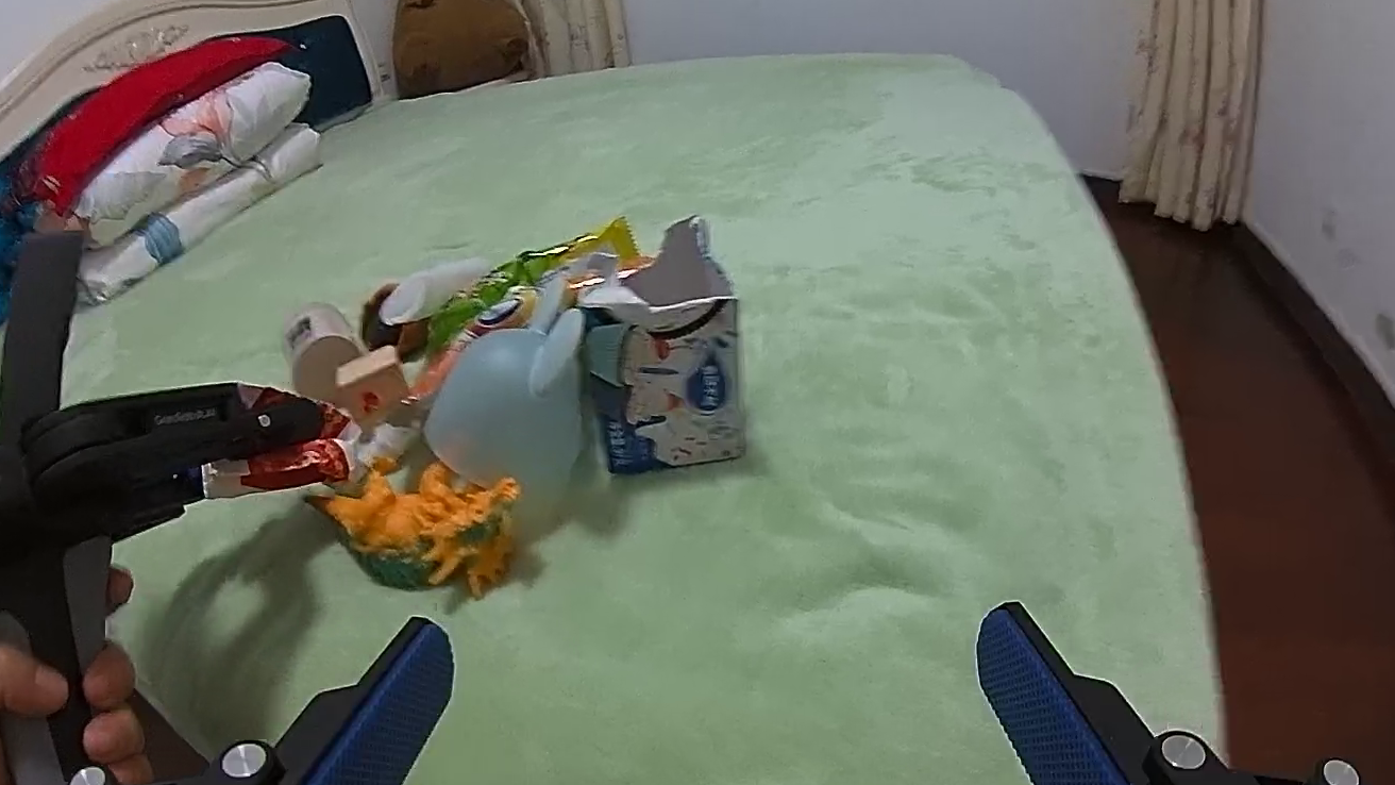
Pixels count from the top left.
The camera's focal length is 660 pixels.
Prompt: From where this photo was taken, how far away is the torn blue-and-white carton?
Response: 222 millimetres

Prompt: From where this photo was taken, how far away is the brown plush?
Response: 1917 millimetres

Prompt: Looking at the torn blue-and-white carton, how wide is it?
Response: 54 millimetres

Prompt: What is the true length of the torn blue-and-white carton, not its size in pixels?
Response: 78 millimetres

